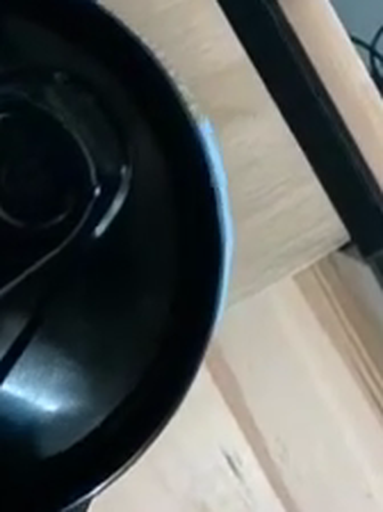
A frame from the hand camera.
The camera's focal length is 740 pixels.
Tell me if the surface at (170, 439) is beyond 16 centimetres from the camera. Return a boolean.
true
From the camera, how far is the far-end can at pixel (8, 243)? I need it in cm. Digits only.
8.6
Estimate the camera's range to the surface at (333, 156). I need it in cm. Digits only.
21.7
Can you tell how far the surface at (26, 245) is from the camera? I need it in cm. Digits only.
8.7
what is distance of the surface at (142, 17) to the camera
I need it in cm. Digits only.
21.5
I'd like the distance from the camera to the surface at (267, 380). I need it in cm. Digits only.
37.8
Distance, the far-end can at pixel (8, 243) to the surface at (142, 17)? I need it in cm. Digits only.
14.7
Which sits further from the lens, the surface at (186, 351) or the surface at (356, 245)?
surface at (356, 245)
